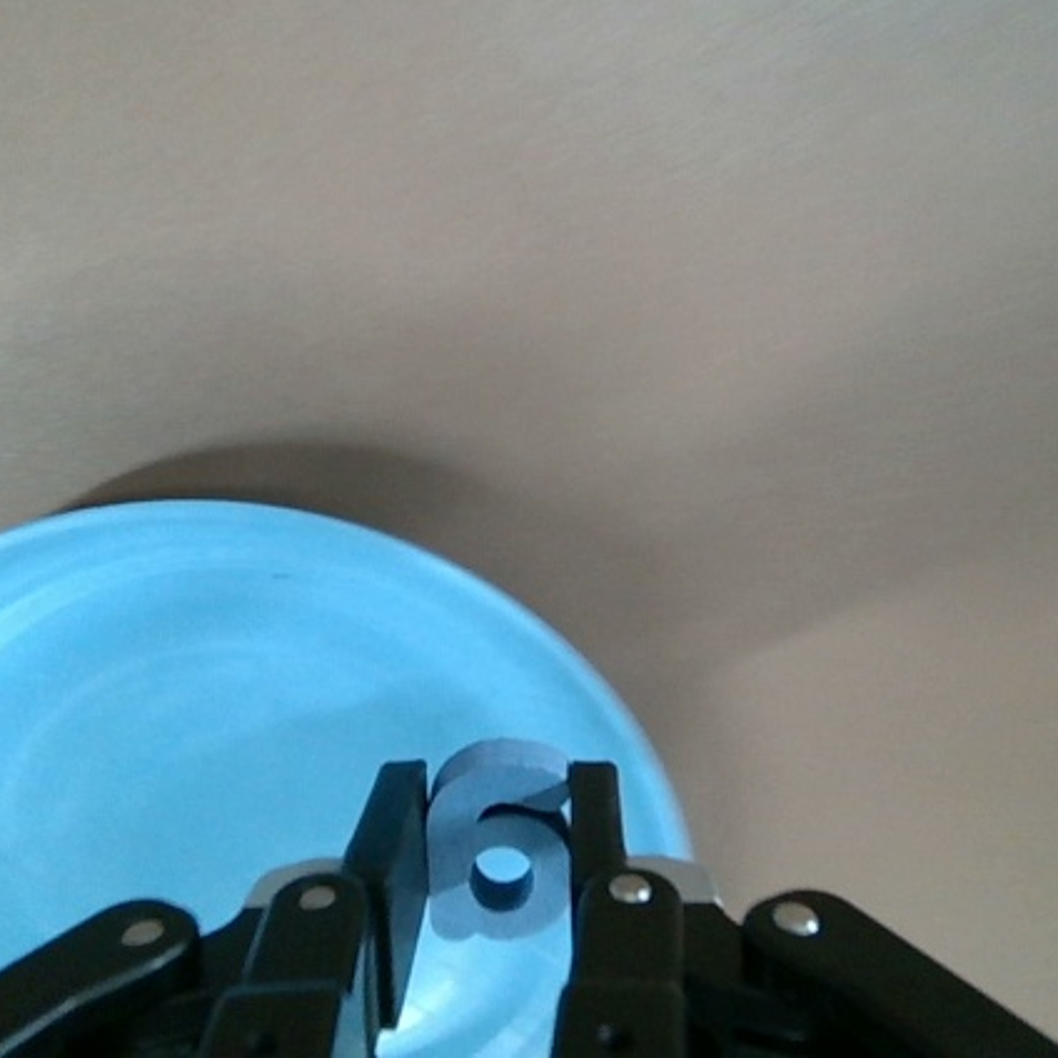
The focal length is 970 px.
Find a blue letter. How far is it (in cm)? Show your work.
Position in the image: (500, 854)
Endpoints: (497, 739), (497, 936)
Size in the image = 936 − 739 = 197 px
Physical size ≈ 3.0 cm
Distance = focal length × physical size / size in the image = 970 × 3.0 / 197 = 14.8 cm
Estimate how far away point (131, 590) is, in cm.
20.0
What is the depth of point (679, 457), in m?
0.21
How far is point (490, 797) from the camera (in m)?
0.15
